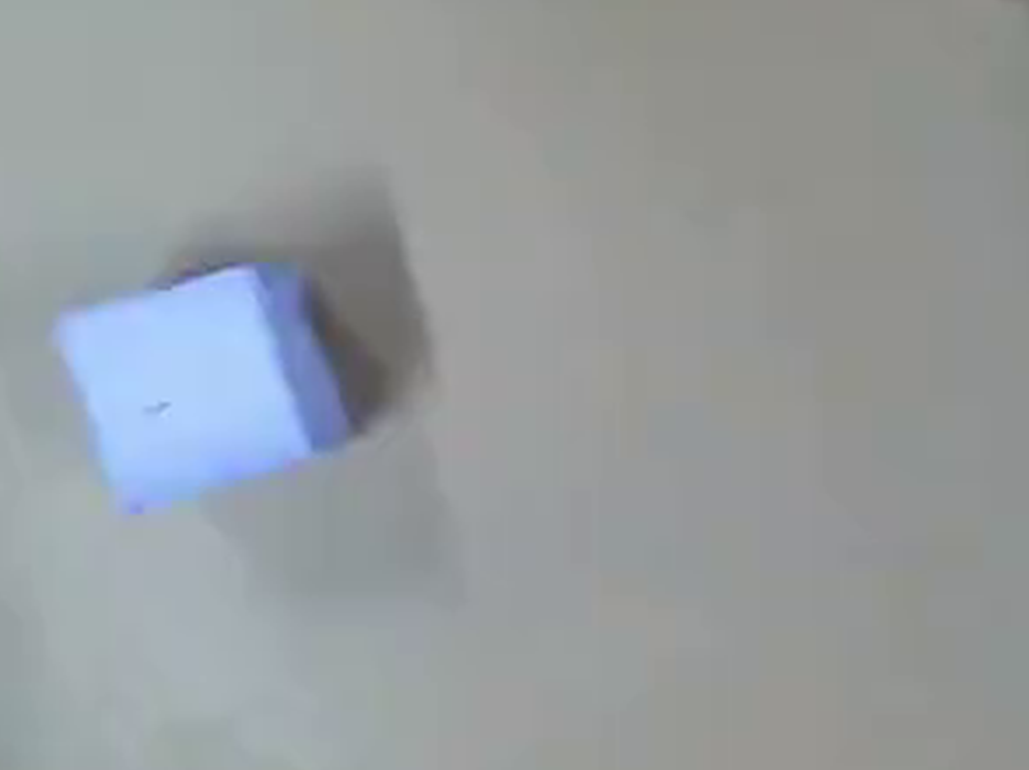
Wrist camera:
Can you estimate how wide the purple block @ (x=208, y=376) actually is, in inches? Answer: Close to 2.8 in.
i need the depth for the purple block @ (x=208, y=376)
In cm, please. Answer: That's 38.0 cm.
